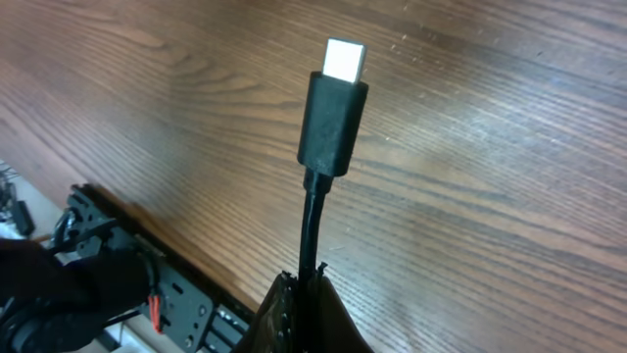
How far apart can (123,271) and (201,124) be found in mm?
160

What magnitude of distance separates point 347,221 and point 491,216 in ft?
0.361

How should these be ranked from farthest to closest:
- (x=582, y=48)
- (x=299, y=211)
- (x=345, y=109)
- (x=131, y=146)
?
(x=131, y=146) > (x=299, y=211) > (x=582, y=48) > (x=345, y=109)

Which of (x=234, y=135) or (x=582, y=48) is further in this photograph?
(x=234, y=135)

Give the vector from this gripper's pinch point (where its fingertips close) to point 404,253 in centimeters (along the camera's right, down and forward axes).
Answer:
(7.6, 2.9, 16.2)

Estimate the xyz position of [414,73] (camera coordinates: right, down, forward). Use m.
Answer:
(0.082, -0.080, 0.248)

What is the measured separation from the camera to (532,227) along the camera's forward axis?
8.75 inches

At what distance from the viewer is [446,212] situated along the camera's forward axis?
0.244 m

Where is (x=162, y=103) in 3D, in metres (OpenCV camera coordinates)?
(-0.166, -0.080, 0.353)

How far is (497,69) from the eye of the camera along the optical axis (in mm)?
226

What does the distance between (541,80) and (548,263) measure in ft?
0.415

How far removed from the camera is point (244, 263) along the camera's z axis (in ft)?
1.044

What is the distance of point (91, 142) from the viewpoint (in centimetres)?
40.5

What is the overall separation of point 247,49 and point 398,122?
0.162 meters

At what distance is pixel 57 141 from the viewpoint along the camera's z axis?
434mm

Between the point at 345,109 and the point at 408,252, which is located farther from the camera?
the point at 408,252

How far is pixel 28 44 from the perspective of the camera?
1.477 ft

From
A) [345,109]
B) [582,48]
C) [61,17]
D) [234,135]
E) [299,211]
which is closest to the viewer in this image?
[345,109]

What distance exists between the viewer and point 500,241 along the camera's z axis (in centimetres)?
23.0

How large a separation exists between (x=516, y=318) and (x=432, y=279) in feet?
0.201

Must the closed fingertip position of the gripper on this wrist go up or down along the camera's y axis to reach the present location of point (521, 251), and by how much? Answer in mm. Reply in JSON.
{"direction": "down", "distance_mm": 20}

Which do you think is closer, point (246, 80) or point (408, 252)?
point (408, 252)

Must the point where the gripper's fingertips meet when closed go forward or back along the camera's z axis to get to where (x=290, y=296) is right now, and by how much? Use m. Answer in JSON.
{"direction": "back", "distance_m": 0.018}

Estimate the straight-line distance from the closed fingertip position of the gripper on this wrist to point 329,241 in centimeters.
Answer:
19.0

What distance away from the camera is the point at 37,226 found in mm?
1850

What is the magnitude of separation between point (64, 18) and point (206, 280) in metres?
0.395

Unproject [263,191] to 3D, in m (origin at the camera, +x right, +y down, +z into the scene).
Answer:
(-0.046, 0.016, 0.306)
